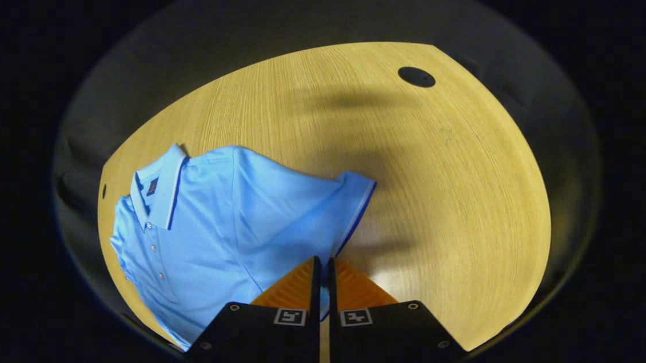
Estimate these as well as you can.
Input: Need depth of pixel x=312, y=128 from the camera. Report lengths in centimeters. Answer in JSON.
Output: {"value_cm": 18.2}
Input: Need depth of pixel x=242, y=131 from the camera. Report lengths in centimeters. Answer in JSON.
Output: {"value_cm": 19.3}
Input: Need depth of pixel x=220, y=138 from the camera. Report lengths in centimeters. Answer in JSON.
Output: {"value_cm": 19.5}
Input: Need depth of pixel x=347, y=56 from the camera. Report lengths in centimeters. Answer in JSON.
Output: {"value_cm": 22.3}
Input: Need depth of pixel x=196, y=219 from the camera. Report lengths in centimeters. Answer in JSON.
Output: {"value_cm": 15.4}
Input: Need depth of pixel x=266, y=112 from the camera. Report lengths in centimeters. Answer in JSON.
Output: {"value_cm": 19.7}
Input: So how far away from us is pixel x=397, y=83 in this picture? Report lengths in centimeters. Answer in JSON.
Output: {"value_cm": 19.3}
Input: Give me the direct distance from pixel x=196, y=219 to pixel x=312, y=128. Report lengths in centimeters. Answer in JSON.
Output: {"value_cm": 16.3}
